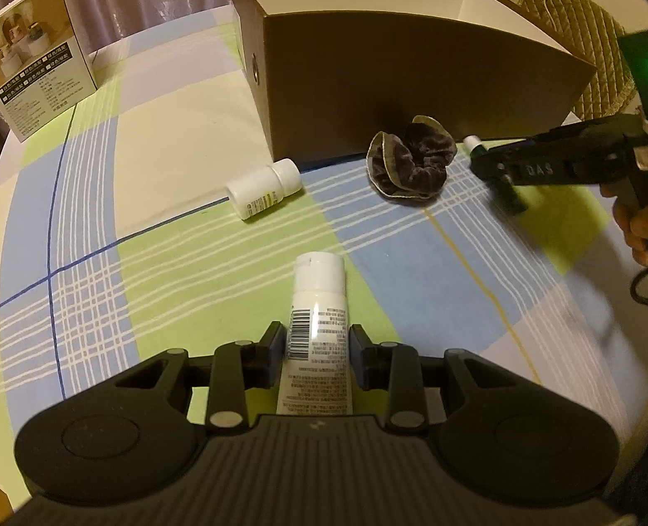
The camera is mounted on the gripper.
Input: Distance of the barcode label at (300,335) from the lens?
Output: 0.140 m
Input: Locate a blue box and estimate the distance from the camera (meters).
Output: Not found
Input: Guess how far the spot at (180,12) is from the lens.
Output: 0.884 m
Input: The spot at (127,138) to the spot at (432,144), how far?
Output: 0.266 m
